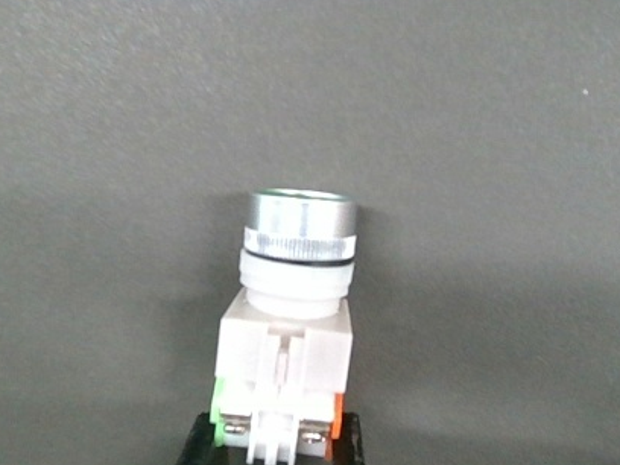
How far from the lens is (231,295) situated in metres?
0.166

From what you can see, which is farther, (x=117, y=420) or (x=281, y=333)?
(x=117, y=420)

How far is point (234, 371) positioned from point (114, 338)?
5.1 cm

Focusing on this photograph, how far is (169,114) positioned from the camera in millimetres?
160

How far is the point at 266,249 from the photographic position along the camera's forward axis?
0.453ft

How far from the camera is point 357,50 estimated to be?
0.519 feet

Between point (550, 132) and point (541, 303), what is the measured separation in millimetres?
48

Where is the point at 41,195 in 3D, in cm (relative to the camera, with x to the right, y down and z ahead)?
(-7.4, -1.0, 16.3)

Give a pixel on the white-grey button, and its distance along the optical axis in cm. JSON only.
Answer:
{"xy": [286, 336], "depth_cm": 13.6}

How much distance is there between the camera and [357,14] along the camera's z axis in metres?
0.157

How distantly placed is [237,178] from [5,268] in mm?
71

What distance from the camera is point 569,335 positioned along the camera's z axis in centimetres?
16.7

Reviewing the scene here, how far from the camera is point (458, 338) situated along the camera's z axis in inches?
6.59

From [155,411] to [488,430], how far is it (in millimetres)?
98

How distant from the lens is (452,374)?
169 mm

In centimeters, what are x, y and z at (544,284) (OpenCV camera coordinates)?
(6.7, 1.5, 16.6)

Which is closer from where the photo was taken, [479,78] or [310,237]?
[310,237]

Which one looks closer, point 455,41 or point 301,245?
point 301,245
